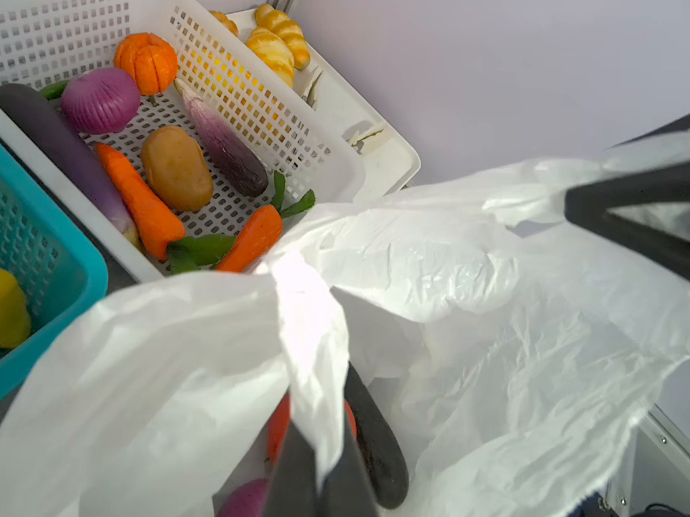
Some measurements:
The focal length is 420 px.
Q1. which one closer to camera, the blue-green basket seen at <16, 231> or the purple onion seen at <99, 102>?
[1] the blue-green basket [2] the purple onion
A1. 1

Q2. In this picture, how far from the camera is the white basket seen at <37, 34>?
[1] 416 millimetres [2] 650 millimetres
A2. 1

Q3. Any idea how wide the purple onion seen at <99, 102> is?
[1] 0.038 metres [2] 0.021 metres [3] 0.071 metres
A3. 3

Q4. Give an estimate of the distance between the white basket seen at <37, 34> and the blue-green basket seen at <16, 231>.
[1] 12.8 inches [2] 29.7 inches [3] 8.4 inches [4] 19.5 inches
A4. 3

